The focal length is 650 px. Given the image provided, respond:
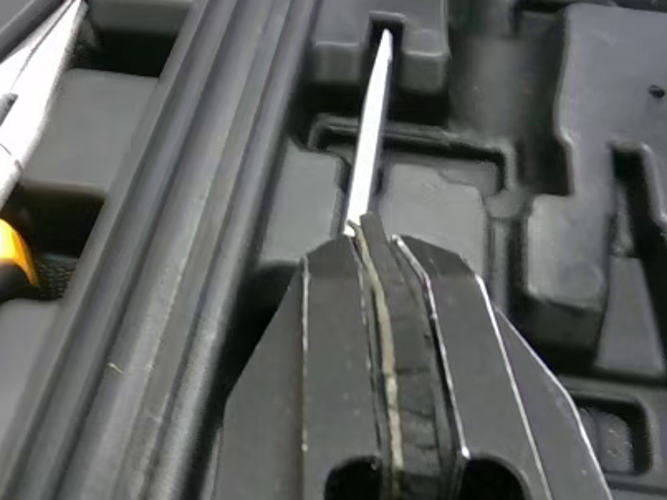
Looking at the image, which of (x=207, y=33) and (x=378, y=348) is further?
(x=207, y=33)

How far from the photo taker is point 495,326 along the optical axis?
67 mm

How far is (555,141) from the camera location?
0.422 ft

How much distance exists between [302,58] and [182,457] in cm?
8.5

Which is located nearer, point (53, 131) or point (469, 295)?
point (469, 295)

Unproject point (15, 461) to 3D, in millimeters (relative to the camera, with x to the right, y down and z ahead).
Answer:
(-41, 27, 82)

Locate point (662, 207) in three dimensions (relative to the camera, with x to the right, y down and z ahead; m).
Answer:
(0.060, -0.008, 0.118)

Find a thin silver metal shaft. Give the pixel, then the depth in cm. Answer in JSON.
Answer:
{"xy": [371, 138], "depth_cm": 12.5}

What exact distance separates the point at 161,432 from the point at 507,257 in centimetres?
6.7

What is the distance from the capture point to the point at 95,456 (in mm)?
84

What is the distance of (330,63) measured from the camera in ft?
0.463

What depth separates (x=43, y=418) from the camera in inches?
3.41

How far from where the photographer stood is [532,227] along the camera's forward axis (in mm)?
115

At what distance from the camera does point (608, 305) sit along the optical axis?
11.5 centimetres

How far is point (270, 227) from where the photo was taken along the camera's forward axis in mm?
113

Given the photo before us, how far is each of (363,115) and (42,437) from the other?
84 millimetres

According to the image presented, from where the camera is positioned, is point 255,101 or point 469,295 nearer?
point 469,295
